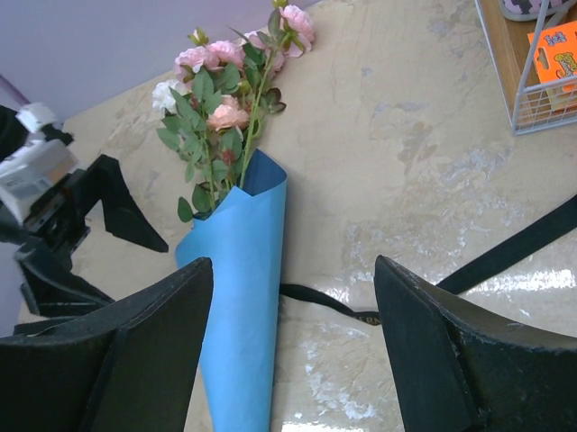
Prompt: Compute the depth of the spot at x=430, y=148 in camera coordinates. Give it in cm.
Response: 43.4 cm

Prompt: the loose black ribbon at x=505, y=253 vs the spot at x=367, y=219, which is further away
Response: The spot at x=367, y=219

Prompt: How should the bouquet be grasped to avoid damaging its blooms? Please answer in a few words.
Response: Gently, by the wrapped stems.

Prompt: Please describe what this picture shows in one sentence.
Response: A black two-fingered gripper is positioned above a pale floor on which lie a bouquet of pink and white flowers in blue wrapping and a black ribbon, with a wire basket holding an orange item in the upper right corner.

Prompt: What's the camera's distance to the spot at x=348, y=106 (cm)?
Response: 50.7 cm

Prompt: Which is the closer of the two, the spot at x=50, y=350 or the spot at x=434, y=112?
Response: The spot at x=50, y=350

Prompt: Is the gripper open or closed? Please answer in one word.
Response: Open

